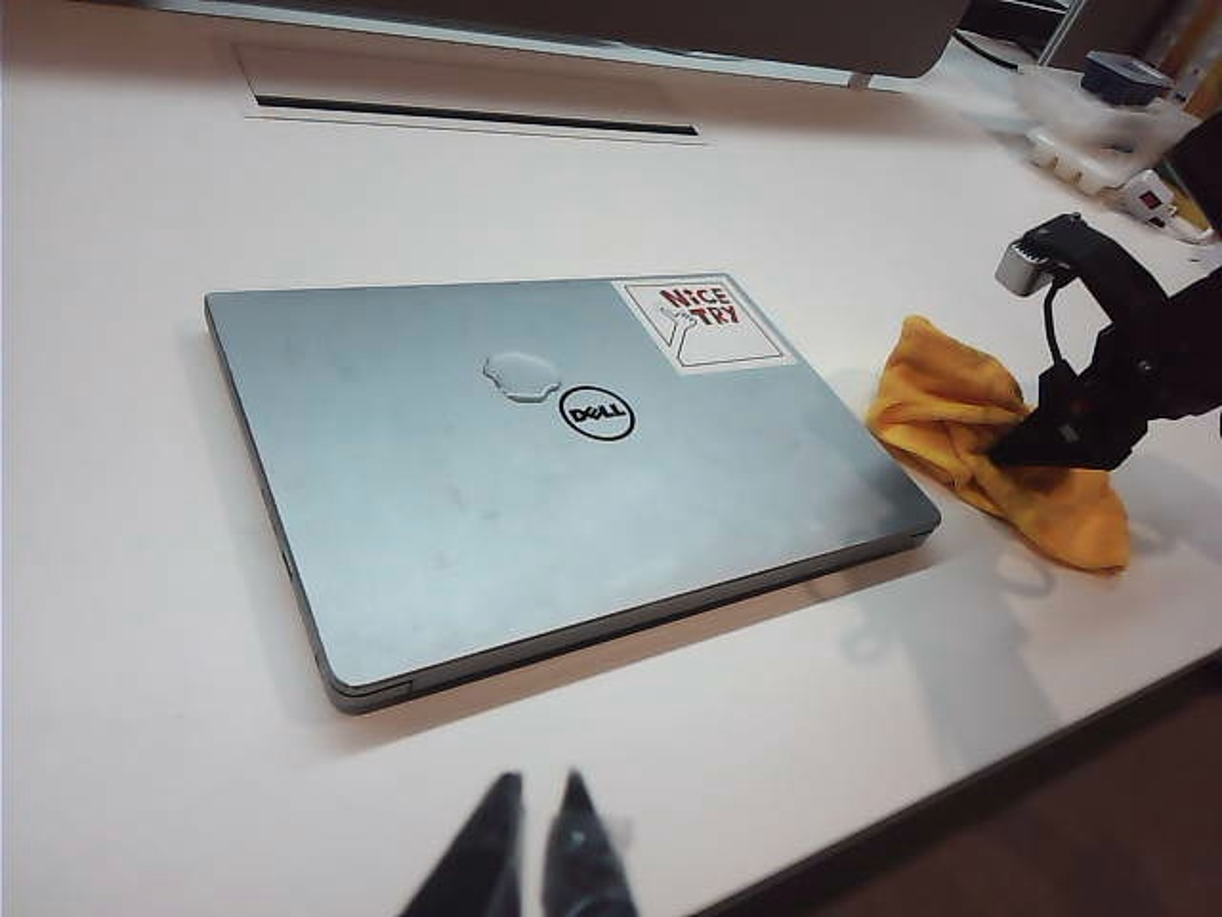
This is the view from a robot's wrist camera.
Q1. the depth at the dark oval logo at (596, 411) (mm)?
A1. Roughly 443 mm.

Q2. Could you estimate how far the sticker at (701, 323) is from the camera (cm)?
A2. Roughly 53 cm.

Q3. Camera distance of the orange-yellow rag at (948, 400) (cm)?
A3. Roughly 53 cm.

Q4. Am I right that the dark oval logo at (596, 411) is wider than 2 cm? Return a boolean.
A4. True

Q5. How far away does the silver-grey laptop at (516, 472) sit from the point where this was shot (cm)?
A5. Roughly 40 cm.

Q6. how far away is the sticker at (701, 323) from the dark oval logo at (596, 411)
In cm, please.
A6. Roughly 12 cm.

